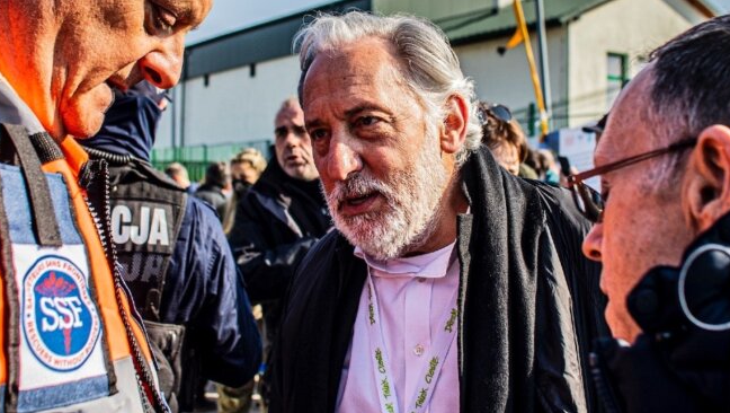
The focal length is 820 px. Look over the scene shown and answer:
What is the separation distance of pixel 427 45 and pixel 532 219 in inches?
25.7

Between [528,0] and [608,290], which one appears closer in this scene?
[608,290]

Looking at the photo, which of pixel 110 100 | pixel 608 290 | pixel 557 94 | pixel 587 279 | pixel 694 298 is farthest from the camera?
pixel 557 94

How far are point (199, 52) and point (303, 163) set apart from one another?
3986 centimetres

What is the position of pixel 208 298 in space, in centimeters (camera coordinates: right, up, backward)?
(-61, -36, -326)

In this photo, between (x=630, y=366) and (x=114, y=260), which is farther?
(x=114, y=260)

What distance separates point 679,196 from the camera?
1.26m

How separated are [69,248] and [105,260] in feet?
0.45

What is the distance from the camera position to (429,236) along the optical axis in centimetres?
253

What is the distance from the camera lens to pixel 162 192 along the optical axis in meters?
2.97

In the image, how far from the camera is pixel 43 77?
4.87ft

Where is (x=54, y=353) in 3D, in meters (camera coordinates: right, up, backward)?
(-0.44, -0.21, -1.20)

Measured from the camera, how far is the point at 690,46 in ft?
4.21

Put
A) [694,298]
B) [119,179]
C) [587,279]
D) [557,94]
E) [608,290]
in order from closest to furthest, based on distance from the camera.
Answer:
[694,298] < [608,290] < [587,279] < [119,179] < [557,94]

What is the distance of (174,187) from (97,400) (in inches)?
68.8

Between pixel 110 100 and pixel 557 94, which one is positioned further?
pixel 557 94

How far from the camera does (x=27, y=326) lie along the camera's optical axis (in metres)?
1.16

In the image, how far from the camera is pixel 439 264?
2.47 metres

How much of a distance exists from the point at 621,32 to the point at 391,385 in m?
28.4

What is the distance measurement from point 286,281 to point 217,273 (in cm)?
153

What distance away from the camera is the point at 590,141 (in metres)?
8.56

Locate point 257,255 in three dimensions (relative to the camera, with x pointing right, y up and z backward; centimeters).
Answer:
(-63, -29, -490)

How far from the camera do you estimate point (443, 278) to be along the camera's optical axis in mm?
2474
